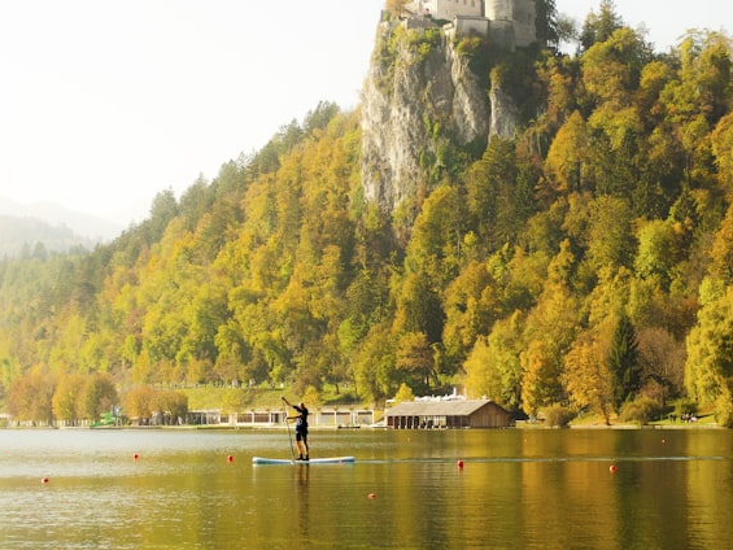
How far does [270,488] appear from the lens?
63.9 meters

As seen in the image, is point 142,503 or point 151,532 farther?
point 142,503

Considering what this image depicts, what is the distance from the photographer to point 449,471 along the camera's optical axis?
74643 mm

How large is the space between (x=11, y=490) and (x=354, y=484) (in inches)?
764

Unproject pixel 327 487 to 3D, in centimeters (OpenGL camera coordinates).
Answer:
(-187, -1020, -6325)

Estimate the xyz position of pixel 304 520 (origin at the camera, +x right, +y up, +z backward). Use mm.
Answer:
(-2194, -8652, -46358)

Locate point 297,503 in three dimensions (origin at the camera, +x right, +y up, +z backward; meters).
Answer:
(-2.80, -9.33, -53.64)

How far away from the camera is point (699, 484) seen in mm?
58844

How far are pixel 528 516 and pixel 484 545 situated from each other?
26.8 ft

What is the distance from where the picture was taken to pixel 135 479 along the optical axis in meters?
78.2

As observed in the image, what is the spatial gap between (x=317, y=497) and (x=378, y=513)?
27.5ft

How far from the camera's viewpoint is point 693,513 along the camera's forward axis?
45629 mm

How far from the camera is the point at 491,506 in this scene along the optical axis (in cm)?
5025

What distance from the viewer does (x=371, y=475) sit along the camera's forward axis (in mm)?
72636

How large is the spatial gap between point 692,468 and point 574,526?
30.3m

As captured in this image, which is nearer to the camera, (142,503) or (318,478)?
(142,503)

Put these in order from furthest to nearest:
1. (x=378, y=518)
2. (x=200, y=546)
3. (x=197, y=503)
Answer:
(x=197, y=503) → (x=378, y=518) → (x=200, y=546)

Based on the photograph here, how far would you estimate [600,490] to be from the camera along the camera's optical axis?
5643 cm

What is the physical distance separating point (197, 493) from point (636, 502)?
22303 mm

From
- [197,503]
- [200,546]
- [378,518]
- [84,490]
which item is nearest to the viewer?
[200,546]

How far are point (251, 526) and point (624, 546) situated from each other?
46.2 feet

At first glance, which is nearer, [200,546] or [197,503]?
[200,546]

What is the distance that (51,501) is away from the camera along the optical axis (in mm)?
61096
